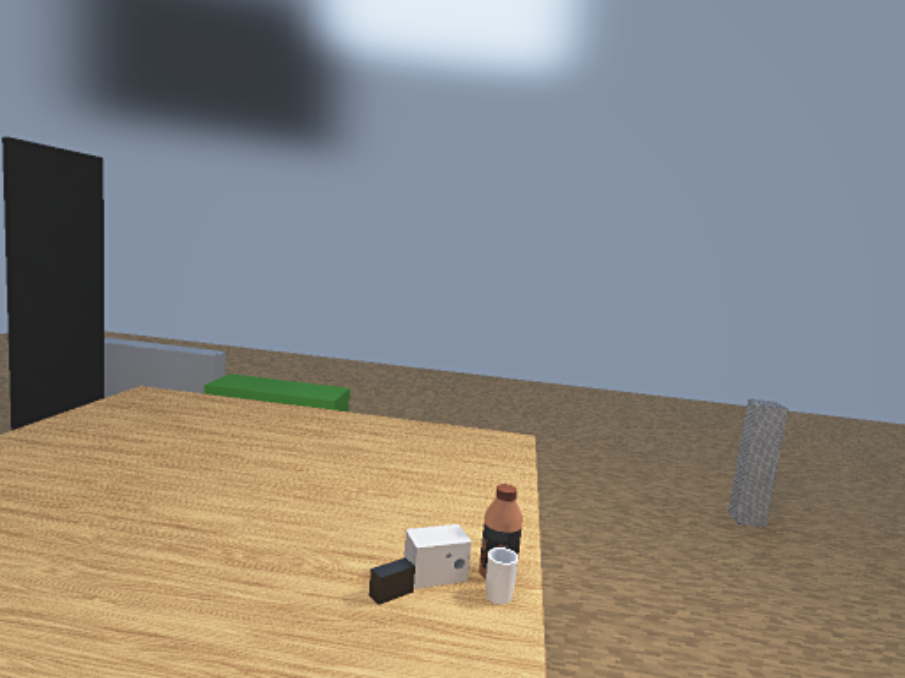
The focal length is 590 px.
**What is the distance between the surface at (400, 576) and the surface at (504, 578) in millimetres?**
About 138 millimetres

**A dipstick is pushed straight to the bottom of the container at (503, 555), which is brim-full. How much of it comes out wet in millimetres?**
About 56 millimetres

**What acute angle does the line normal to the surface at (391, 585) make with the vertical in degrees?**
About 89°

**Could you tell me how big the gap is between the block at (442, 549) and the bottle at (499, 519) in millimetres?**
About 25 millimetres

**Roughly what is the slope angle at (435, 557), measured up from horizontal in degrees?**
About 90°

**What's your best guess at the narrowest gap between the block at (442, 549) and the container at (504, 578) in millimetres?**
About 31 millimetres

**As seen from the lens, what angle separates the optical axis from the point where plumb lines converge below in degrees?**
About 81°

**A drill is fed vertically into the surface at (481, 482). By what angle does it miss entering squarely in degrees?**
About 0°

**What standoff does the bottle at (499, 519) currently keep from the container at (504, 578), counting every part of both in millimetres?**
About 11 millimetres

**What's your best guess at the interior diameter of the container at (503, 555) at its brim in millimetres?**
About 37 millimetres

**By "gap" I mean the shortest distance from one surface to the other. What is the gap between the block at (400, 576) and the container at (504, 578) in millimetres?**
About 97 millimetres

